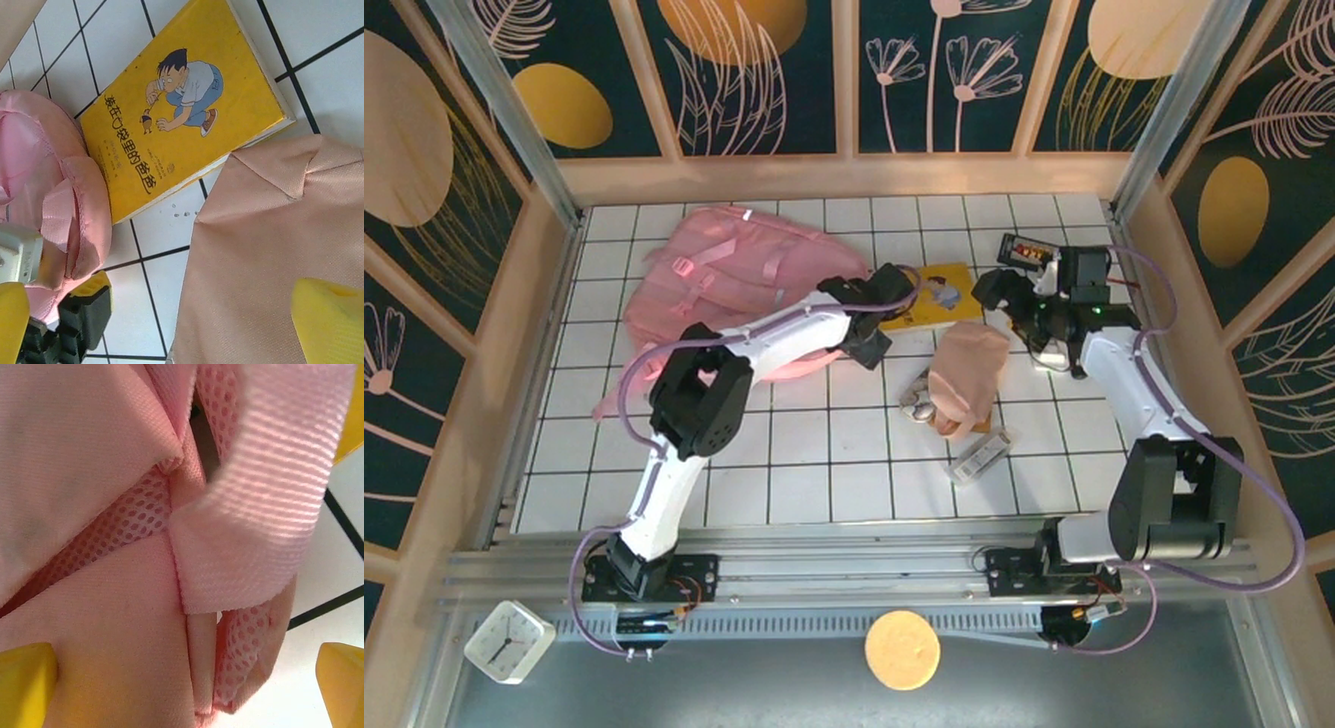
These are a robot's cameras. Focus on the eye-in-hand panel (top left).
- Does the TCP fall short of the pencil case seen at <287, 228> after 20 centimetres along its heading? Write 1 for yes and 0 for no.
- 0
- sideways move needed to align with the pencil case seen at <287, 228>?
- Laterally, the pencil case seen at <287, 228> lies away from the gripper tips by 3.1 inches to the right.
